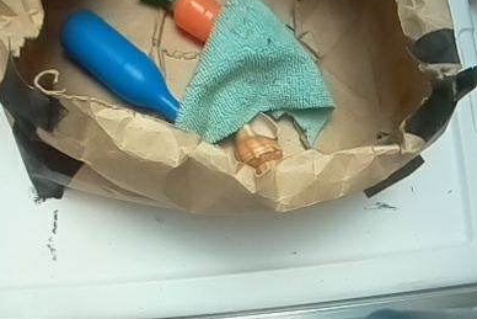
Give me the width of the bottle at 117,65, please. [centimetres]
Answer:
3.5 centimetres
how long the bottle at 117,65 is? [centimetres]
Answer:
10.4 centimetres
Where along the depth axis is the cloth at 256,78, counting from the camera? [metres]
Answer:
0.277 metres
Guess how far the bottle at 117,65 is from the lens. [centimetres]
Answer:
28.0 centimetres
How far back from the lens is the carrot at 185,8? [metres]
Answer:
0.295 metres
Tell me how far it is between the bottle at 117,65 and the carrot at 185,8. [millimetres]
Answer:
69 millimetres
